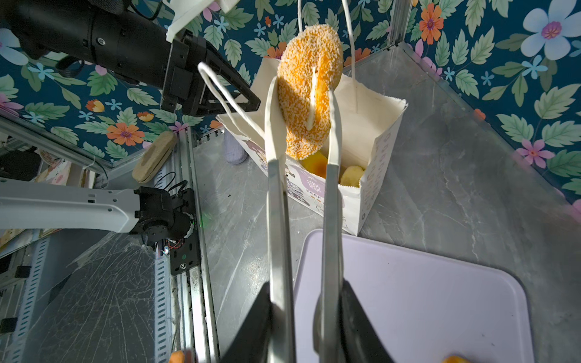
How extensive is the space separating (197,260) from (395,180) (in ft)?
1.59

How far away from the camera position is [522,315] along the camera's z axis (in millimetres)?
325

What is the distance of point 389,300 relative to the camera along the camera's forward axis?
0.37 m

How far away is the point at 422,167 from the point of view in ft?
1.51

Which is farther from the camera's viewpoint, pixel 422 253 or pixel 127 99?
pixel 127 99

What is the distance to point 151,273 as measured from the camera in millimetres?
486

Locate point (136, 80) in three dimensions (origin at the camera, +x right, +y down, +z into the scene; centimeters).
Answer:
(-17.5, -9.2, 21.1)

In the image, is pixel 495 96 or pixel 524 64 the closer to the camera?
pixel 524 64

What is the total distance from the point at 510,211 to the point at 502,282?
129 millimetres

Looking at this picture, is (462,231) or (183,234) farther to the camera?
(183,234)

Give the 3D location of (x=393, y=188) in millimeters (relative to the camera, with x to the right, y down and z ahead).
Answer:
(197, 28, 455)

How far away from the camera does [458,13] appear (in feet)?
1.50

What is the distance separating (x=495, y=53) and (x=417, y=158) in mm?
243

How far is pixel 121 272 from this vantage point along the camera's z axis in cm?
50.2

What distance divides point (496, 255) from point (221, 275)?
21.44 inches

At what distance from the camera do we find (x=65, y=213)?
29.9cm

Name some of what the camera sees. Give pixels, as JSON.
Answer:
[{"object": "white printed paper carrier bag", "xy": [371, 175]}, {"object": "round speckled orange toy bun", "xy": [299, 78]}]

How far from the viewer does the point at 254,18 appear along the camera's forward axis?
50.3 centimetres
